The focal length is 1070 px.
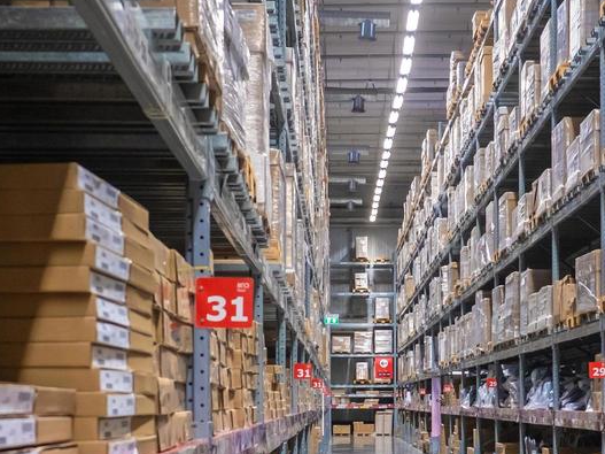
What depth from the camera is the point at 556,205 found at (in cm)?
1028

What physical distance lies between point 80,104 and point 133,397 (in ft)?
3.54

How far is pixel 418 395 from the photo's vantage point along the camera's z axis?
88.2 feet

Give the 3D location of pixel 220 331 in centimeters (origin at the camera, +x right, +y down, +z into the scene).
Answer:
(-29, 39, 393)

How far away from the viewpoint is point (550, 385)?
11472mm

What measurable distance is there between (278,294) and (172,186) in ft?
7.59

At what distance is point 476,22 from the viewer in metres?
16.0

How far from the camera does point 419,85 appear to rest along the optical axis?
25.2 metres

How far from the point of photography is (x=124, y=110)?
10.3 ft

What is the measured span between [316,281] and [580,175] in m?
5.91

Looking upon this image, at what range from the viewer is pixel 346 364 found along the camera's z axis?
35062 mm

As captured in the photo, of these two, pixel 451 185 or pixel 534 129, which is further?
pixel 451 185

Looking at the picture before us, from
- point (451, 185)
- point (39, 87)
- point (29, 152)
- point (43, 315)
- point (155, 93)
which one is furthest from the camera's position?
point (451, 185)

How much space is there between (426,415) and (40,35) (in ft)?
84.9

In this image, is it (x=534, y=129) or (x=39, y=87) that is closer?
(x=39, y=87)

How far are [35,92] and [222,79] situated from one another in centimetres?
72

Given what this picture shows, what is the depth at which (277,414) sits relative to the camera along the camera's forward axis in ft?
22.7

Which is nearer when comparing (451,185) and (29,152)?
(29,152)

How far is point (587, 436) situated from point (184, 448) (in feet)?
35.7

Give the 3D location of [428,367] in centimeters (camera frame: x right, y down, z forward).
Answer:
(266, 294, 2215)

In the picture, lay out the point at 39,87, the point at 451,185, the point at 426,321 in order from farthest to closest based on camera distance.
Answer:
the point at 426,321 → the point at 451,185 → the point at 39,87

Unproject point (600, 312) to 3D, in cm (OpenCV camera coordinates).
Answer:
(256, 72, 893)

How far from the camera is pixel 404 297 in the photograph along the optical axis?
2950 centimetres
